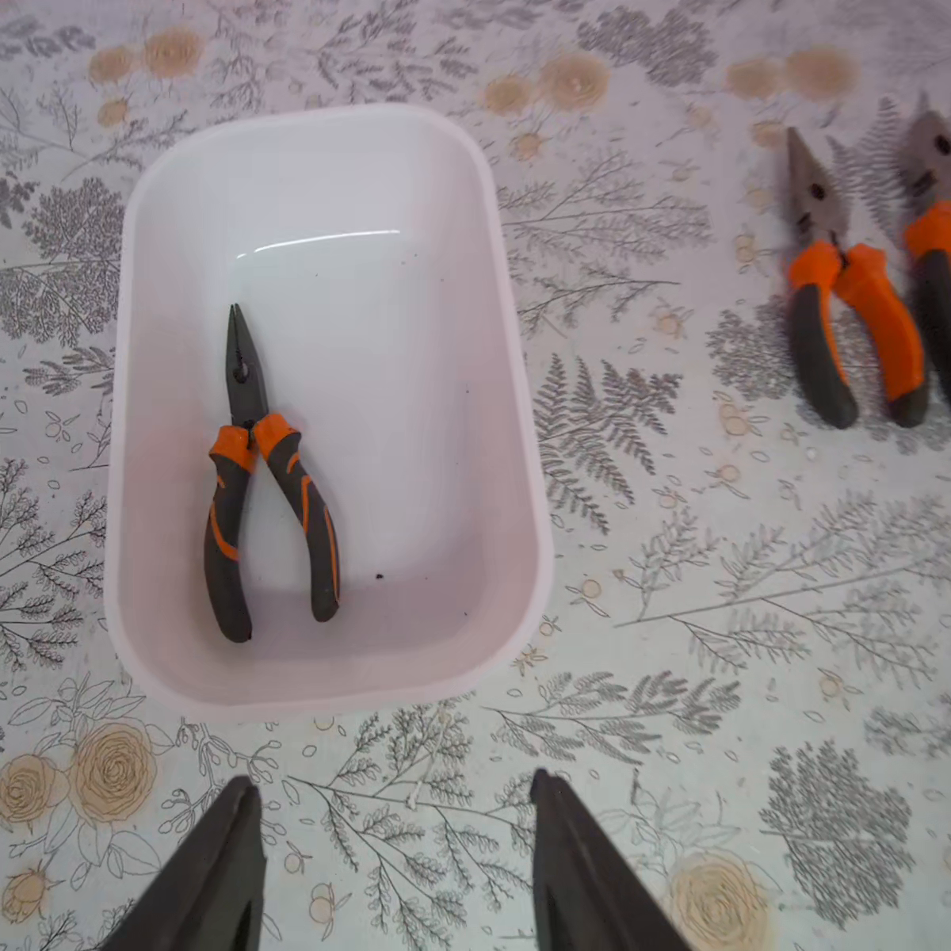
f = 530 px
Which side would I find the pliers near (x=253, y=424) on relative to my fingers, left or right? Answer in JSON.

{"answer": "left"}

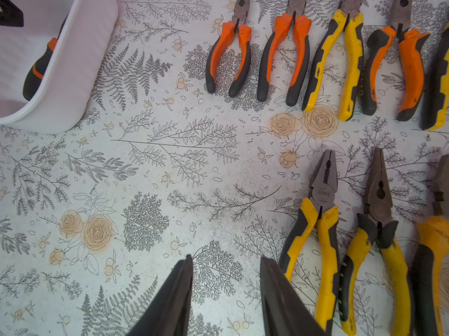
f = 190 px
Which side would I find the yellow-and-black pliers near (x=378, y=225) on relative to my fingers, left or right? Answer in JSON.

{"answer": "right"}

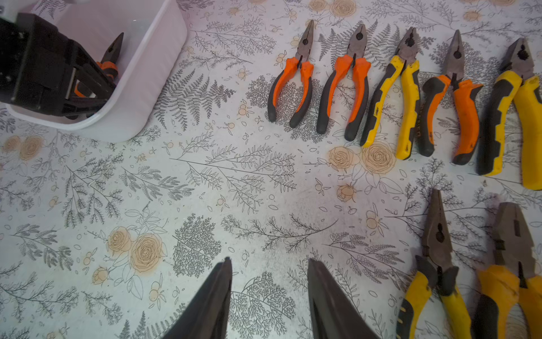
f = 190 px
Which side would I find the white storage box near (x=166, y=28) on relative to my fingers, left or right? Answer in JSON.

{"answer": "left"}

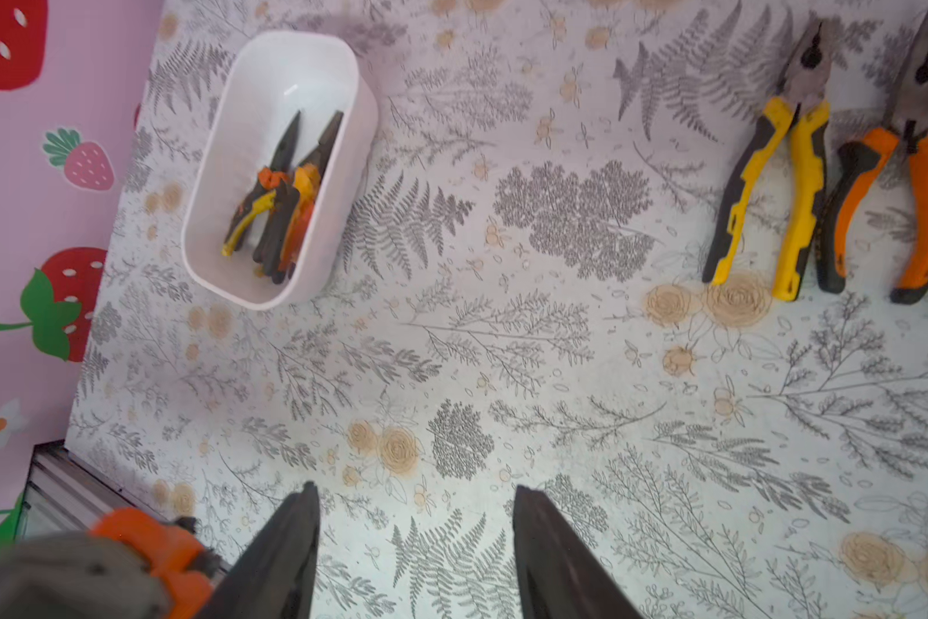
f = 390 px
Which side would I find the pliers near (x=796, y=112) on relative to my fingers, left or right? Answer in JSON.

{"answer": "right"}

